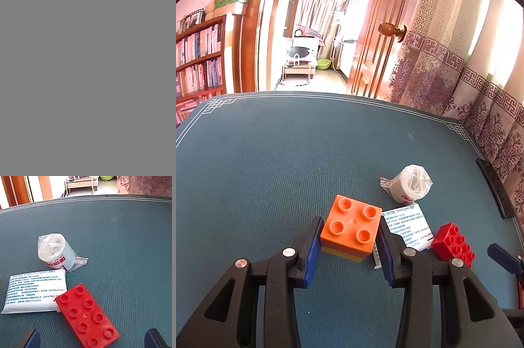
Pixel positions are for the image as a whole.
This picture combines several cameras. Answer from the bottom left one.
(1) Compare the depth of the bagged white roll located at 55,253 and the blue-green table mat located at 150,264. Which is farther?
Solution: blue-green table mat
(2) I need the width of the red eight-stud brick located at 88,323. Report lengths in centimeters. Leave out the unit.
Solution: 3.2
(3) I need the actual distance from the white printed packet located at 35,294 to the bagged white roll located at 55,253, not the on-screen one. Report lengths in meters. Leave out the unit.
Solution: 0.052
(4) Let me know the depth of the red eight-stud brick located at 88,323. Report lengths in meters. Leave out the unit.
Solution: 0.146
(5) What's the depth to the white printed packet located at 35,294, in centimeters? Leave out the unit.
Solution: 17.9
